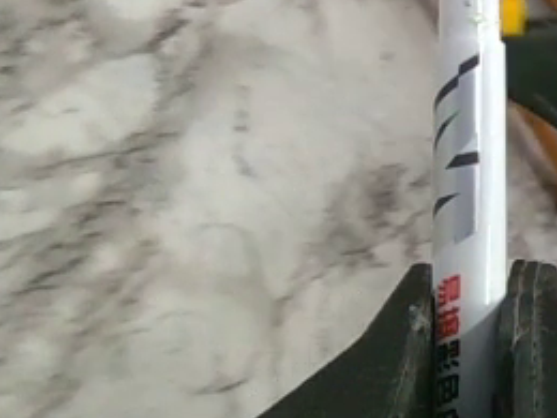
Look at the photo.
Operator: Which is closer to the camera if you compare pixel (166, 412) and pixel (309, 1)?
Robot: Pixel (166, 412) is nearer the lens.
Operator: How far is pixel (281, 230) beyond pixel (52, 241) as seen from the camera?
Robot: Approximately 74 millimetres.
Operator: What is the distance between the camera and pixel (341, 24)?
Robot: Pixel (341, 24) sits about 464 millimetres away.
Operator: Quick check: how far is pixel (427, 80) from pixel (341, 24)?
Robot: Just about 69 millimetres.
